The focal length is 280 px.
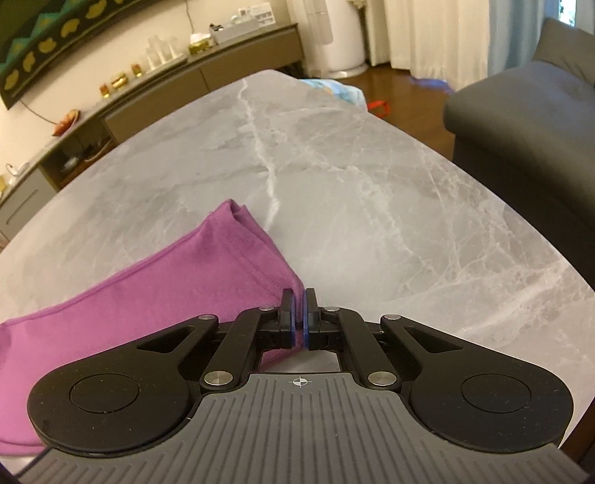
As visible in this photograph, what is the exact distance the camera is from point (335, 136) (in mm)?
291

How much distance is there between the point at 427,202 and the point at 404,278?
0.075 meters

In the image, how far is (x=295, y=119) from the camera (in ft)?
1.090

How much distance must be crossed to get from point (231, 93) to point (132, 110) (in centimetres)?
100.2

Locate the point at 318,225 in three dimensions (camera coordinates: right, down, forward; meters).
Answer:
(0.013, -0.011, 0.221)

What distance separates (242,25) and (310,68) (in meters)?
0.500

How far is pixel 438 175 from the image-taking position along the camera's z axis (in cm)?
23.0

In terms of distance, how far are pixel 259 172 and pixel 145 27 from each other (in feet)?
5.256

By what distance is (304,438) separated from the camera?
0.138 feet

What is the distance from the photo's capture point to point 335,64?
1408mm

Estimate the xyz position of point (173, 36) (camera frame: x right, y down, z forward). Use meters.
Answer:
(-0.747, -1.166, 1.144)

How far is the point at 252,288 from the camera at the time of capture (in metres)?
0.168

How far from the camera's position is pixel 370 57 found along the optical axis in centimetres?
148.8

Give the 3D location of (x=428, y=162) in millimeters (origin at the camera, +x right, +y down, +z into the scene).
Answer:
(123, -74, 242)

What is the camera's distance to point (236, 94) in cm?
43.9

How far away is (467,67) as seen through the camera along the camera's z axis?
1053 mm

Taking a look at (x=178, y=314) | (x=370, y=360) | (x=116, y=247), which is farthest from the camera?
(x=116, y=247)

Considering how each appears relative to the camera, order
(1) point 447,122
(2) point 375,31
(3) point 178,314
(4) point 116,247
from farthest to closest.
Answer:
(2) point 375,31 → (1) point 447,122 → (4) point 116,247 → (3) point 178,314

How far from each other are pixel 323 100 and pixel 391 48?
58.69 inches

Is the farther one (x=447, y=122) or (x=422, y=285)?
(x=447, y=122)

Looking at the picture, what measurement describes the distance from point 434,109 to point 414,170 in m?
1.234

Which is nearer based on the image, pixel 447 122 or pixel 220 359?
pixel 220 359
